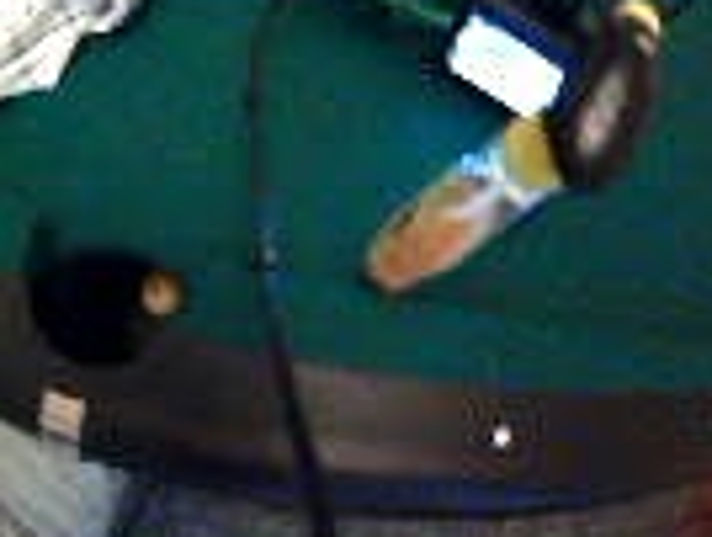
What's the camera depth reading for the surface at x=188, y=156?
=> 298 millimeters.
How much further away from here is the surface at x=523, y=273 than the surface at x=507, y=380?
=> 56 millimeters.
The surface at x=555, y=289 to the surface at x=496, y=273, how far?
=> 63 millimeters.
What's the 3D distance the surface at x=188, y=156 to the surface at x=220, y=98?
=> 61 millimeters.
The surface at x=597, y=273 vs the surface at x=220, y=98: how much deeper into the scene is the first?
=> 60 millimeters.
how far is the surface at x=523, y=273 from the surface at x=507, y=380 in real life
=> 100 millimeters.
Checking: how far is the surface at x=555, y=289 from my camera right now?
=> 357 millimeters.
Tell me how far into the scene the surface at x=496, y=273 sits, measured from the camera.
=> 346 millimeters.
